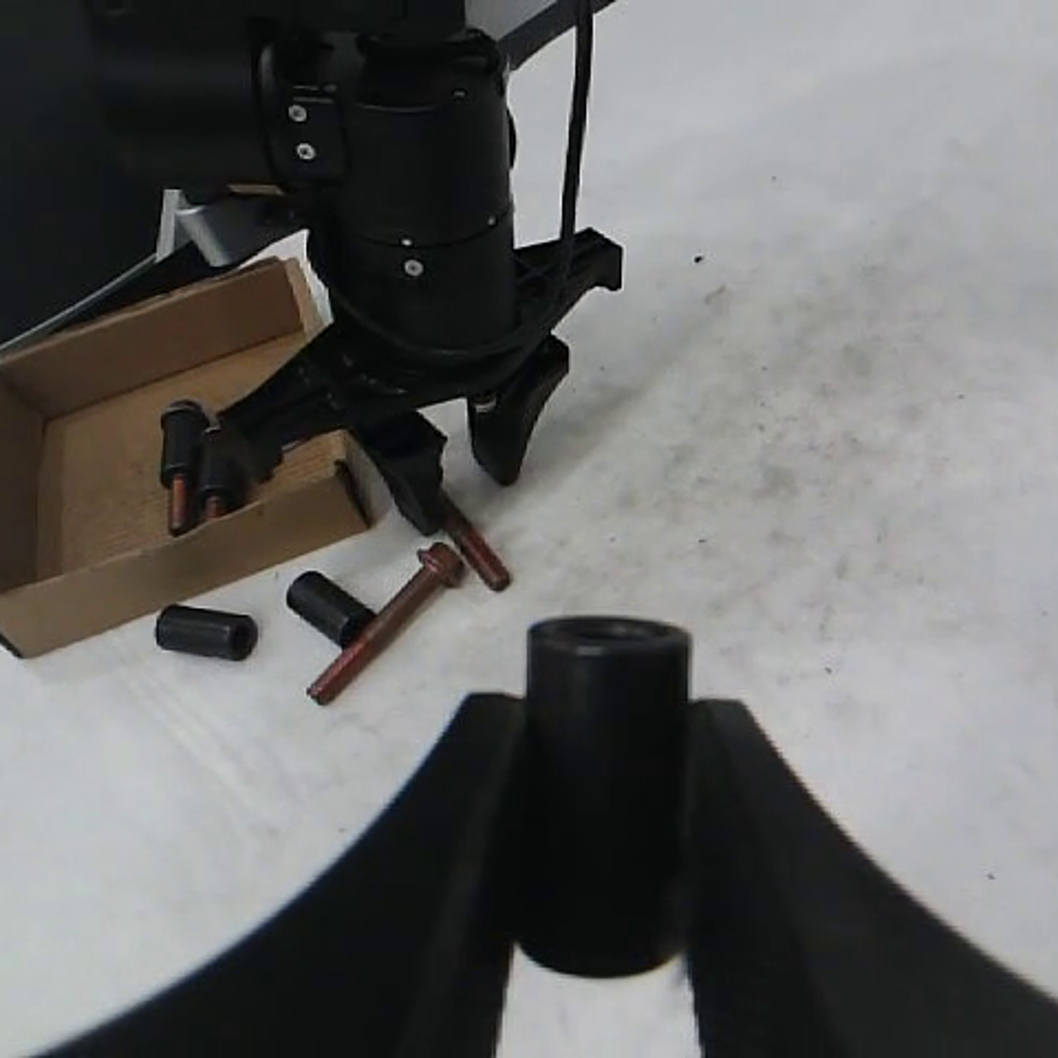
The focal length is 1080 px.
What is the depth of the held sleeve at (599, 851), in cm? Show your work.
True size ≈ 3.6 cm
Opposite edges: (594, 978), (609, 619)
Size in pixels = sqrt((609 - 594)^2 + (978 - 619)^2) = 359 px
Distance from the camera = focal length * true size / size in pixels = 1080 * 3.6 / 359 = 10.8 cm
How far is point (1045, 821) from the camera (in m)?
0.321
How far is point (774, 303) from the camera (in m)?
0.497
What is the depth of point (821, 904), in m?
0.076
